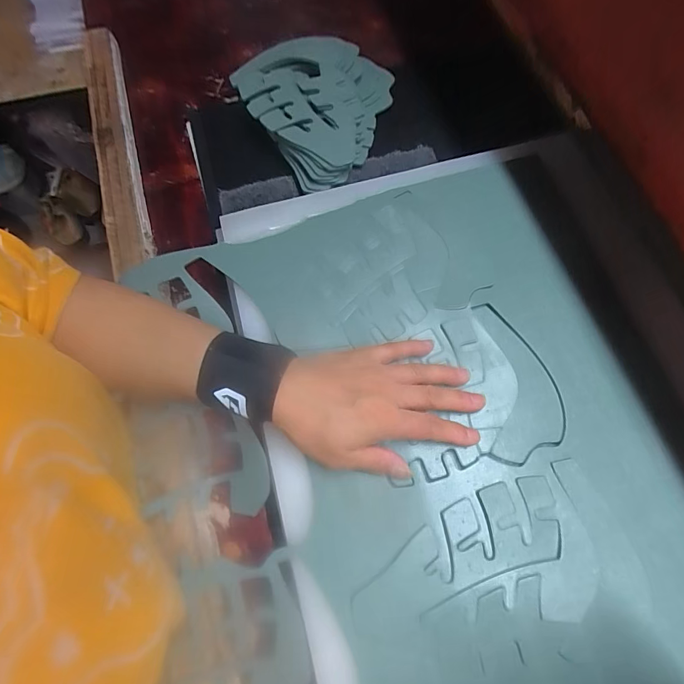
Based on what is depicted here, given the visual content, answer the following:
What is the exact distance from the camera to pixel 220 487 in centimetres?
33.7

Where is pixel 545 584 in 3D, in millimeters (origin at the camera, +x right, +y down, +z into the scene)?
(134, 160, 266)

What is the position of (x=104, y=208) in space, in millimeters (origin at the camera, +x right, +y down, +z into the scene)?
(-241, -136, 409)

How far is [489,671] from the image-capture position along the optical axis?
251mm

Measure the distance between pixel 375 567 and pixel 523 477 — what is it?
12.2 centimetres

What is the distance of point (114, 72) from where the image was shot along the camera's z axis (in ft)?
1.574

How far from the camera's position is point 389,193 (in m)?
0.377

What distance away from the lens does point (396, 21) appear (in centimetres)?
59.8

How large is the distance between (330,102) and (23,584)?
17.81 inches

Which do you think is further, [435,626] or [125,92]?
[125,92]

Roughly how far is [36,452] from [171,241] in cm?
28.1

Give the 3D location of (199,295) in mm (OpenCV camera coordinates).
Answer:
(-125, -42, 356)

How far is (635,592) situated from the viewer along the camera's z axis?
265 mm

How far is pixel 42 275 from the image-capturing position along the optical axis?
0.267 m

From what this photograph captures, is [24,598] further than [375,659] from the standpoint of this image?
No

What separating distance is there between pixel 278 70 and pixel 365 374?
368 millimetres

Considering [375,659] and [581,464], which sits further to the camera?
[581,464]

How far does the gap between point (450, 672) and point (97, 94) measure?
0.633 metres

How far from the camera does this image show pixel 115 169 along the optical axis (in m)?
0.425

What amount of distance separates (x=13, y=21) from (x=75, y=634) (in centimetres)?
114.7

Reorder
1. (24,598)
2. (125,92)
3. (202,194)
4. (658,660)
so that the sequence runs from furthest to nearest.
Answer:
(125,92)
(202,194)
(658,660)
(24,598)

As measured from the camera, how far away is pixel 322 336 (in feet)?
1.099

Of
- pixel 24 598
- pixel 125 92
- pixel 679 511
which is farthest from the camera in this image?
pixel 125 92
